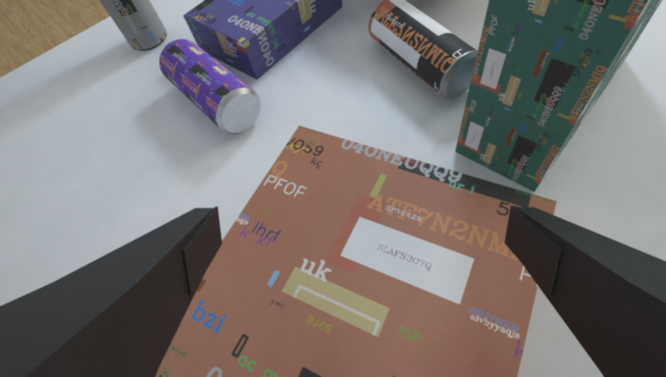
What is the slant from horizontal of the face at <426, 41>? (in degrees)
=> 29
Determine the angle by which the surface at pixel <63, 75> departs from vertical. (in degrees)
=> 90
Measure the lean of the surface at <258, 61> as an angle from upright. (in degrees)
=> 0
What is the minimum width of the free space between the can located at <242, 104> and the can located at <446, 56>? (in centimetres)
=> 15
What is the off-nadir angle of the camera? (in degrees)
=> 33
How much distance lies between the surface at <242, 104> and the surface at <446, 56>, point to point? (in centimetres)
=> 21
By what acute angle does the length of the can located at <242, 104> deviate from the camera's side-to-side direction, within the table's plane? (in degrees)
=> 48
